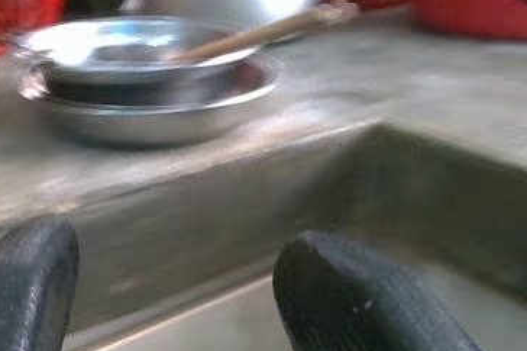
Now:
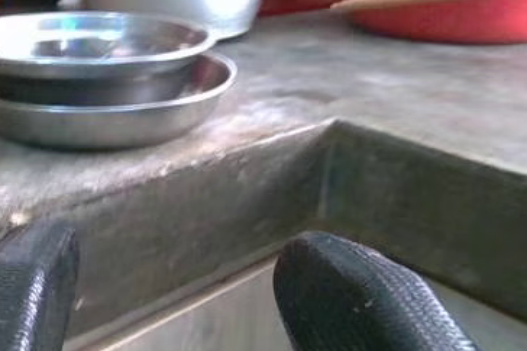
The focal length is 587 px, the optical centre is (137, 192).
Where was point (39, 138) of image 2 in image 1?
[90, 137]
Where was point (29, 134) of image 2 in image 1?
[81, 133]
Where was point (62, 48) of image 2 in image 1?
[116, 53]
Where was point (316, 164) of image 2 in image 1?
[356, 164]
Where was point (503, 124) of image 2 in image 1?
out of view
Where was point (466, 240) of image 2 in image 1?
[503, 240]
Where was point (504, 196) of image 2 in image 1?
out of view
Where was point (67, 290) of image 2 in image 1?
on the gripper
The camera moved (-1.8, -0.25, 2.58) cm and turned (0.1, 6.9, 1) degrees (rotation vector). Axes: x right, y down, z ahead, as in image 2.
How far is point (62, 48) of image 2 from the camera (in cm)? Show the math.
In image 1: (116, 53)
Lens distortion: small
Without the rotation = (116, 53) rotated by (-0.1, -6.9, -1) degrees = (42, 53)
Parallax in x = 42 − 62 = -20 px
Pixels from centre = 42 − 137 = -95 px
Depth = (focal length × move right − pixels from centre × move ahead) ÷ parallax = (587 × (-1.8) − (-95) × 2.58) ÷ (-20) = (-1056.6 − (-245.1)) ÷ (-20) = -811.5 ÷ (-20) = 40.6 cm
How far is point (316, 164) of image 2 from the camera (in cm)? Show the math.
In image 1: (356, 164)
Lens distortion: small
Without the rotation = (356, 164) rotated by (-0.1, -6.9, -1) degrees = (278, 163)
Parallax in x = 278 − 316 = -38 px
Pixels from centre = 278 − 137 = 141 px
Depth = (focal length × move right − pixels from centre × move ahead) ÷ parallax = (587 × (-1.8) − 141 × 2.58) ÷ (-38) = (-1056.6 − 363.78) ÷ (-38) = -1420.38 ÷ (-38) = 37.4 cm
